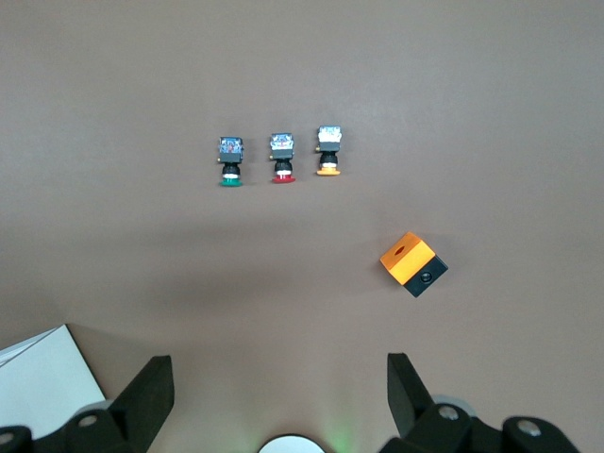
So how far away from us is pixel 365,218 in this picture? 633mm
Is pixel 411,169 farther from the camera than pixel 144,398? yes
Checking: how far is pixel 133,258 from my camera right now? 646mm
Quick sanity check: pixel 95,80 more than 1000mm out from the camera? no
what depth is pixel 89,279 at 653mm
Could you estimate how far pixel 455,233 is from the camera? 637mm
